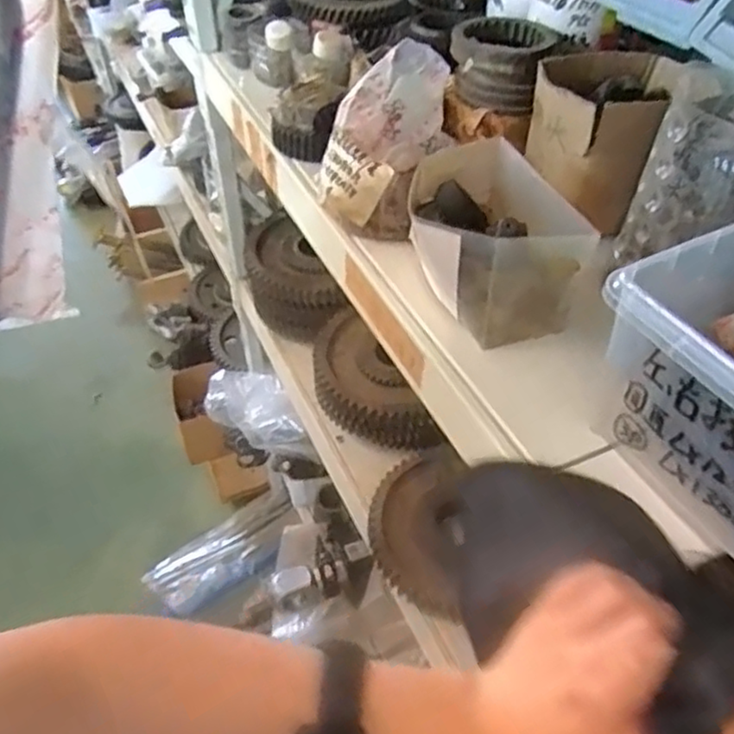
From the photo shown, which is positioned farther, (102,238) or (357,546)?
(102,238)

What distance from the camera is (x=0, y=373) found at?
2.08 metres

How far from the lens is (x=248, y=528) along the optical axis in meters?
1.52

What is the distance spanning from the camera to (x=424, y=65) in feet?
1.76

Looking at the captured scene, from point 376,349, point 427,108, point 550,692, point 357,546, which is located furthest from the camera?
point 357,546

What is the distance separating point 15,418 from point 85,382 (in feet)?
0.78

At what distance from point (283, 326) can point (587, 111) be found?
22.49 inches

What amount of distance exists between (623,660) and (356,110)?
443 mm

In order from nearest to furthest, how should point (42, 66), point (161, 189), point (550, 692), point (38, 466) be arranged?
point (42, 66), point (550, 692), point (161, 189), point (38, 466)

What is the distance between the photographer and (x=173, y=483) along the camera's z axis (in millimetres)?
1939

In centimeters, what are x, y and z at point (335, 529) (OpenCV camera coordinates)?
(-5.4, 27.8, 114.0)

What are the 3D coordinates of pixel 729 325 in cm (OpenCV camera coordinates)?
(21.9, -2.5, 40.3)

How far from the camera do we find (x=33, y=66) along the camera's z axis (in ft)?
0.96

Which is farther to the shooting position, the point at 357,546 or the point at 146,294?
the point at 146,294

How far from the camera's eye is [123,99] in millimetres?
2064

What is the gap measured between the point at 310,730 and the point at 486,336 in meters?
0.27

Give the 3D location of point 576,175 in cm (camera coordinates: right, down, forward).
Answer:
(16.9, -15.4, 53.6)

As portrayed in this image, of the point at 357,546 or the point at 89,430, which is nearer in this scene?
the point at 357,546

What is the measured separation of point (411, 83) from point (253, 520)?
119.9 cm

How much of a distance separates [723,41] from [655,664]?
460 millimetres

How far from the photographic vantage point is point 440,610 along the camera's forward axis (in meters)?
0.69

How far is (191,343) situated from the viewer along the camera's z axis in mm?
1613

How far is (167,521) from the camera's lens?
189.1 cm
